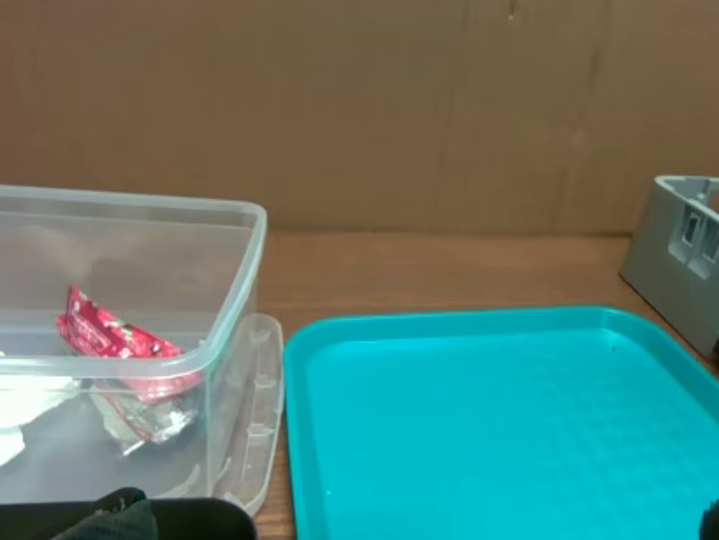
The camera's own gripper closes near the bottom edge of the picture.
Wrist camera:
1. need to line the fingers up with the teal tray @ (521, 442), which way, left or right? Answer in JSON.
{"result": "right"}
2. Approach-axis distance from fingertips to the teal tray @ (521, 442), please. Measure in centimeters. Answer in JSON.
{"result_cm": 21.4}
